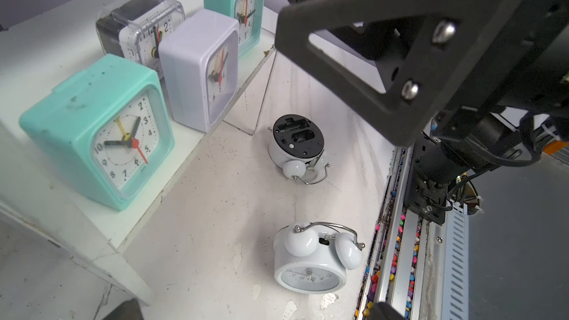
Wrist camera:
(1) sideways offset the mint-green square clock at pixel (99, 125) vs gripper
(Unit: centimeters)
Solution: Left by 7.2 cm.
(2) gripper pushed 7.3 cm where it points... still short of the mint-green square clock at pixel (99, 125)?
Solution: Nope.
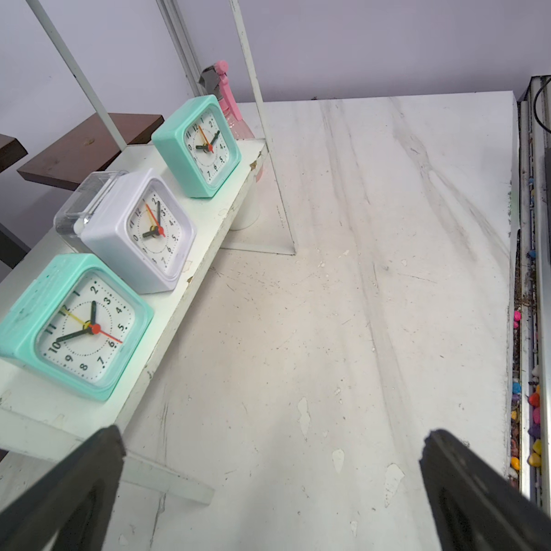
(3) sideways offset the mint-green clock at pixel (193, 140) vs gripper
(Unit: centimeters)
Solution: Left by 6.9 cm.
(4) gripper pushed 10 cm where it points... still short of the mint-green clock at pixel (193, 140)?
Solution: Yep.
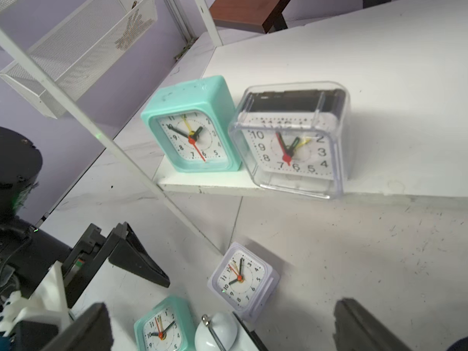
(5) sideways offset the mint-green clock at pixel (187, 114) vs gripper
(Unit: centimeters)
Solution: Left by 2.3 cm.
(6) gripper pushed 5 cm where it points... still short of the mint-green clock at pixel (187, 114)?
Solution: Yep.
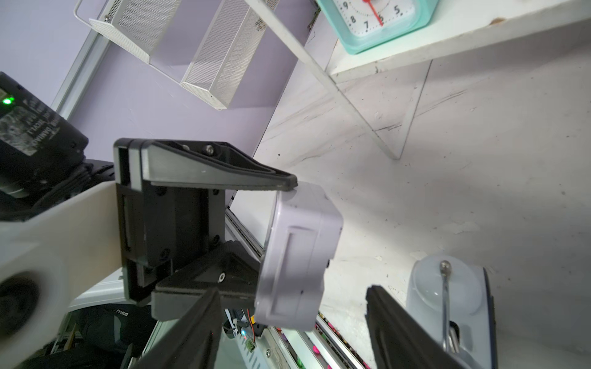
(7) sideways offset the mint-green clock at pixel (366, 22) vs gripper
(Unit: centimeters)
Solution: Right by 5.1 cm.
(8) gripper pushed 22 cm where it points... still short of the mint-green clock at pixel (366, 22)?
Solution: Nope.
